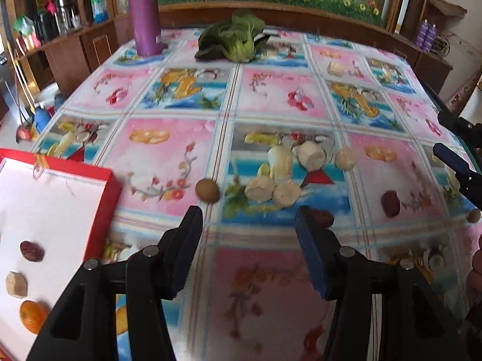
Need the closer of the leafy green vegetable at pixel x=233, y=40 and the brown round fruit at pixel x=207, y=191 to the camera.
the brown round fruit
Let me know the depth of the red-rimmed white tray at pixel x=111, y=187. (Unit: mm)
about 165 mm
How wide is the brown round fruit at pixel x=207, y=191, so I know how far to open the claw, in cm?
about 2.1 cm
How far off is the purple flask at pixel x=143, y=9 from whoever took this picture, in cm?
about 31.7 cm
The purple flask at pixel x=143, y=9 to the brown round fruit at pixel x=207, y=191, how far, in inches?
about 15.8 in
